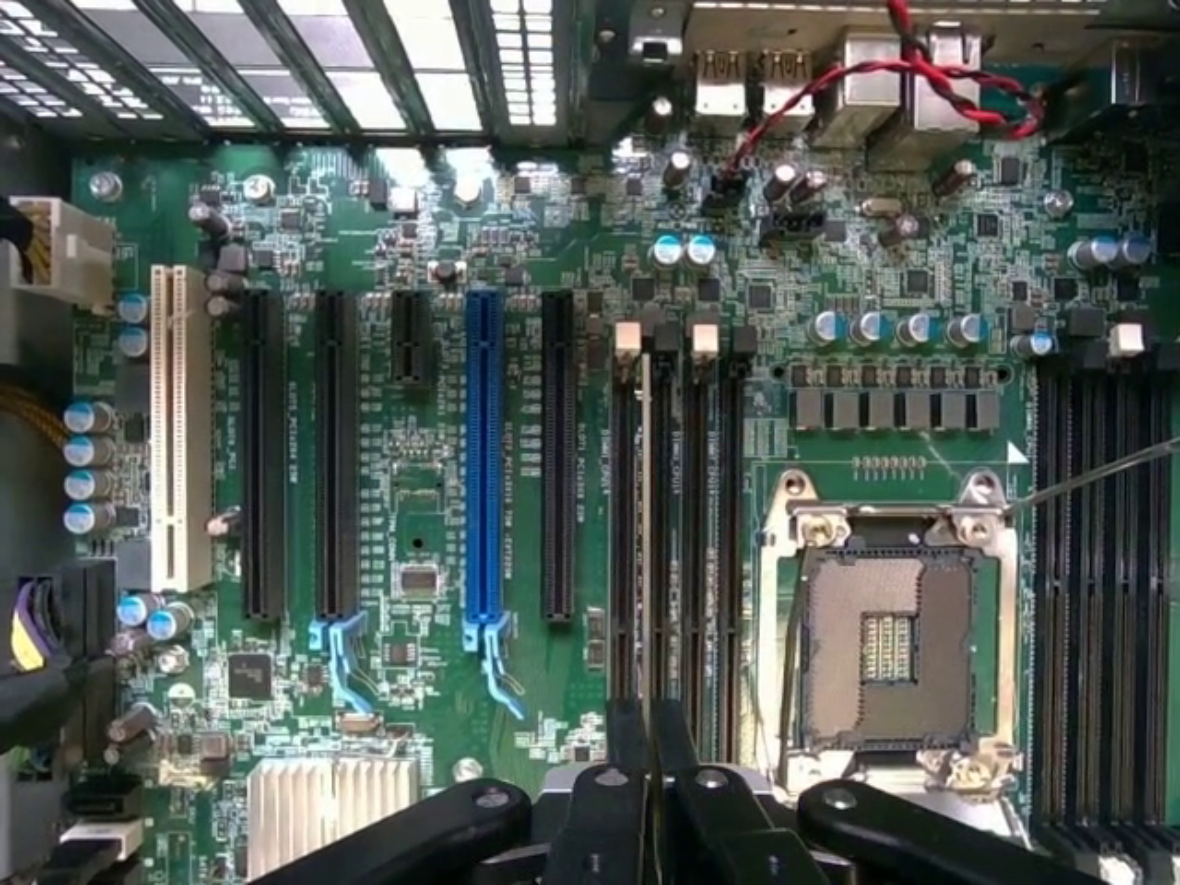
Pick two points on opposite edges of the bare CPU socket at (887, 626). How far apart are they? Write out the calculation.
Real span ≈ 5.7 cm
Endpoints: (887, 552), (887, 749)
Apparent span = 749 − 552 = 197 px
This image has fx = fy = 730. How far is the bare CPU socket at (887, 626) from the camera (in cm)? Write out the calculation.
Depth = focal length × real span ÷ apparent span = 730 × 5.7 ÷ 197 = 21.1 cm
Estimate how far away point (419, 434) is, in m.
0.205
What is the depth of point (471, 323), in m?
0.198
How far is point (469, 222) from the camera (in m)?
0.205
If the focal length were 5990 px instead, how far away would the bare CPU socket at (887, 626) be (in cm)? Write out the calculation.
Depth = focal length × real span ÷ apparent span = 5990 × 5.7 ÷ 197 = 173.3 cm
